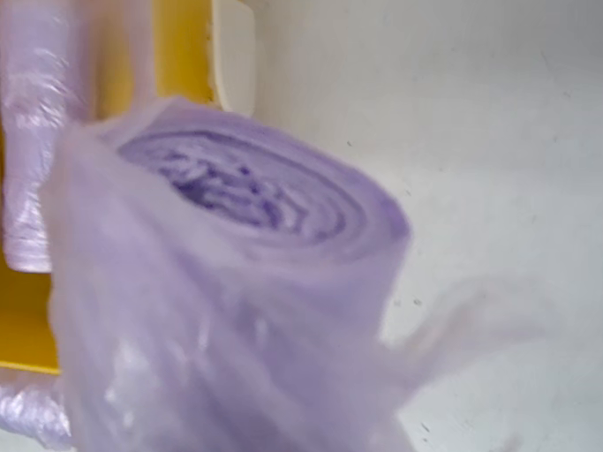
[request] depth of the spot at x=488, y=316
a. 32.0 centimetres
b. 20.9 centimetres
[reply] b. 20.9 centimetres
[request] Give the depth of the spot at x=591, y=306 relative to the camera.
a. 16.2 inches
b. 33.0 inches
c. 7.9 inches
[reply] c. 7.9 inches
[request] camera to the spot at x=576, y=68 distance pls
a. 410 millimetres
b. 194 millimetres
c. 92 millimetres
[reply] b. 194 millimetres
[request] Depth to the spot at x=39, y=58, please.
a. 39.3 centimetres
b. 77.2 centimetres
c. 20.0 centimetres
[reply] c. 20.0 centimetres
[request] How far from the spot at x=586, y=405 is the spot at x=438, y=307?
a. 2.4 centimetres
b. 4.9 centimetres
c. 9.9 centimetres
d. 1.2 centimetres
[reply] b. 4.9 centimetres
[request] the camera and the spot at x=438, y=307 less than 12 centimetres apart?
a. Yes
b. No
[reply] b. No
